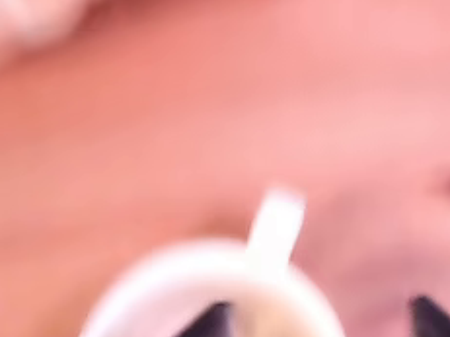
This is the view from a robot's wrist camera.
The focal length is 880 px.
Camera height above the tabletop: 352 millimetres
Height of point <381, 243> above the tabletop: 0 millimetres
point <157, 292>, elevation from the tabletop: 73 millimetres
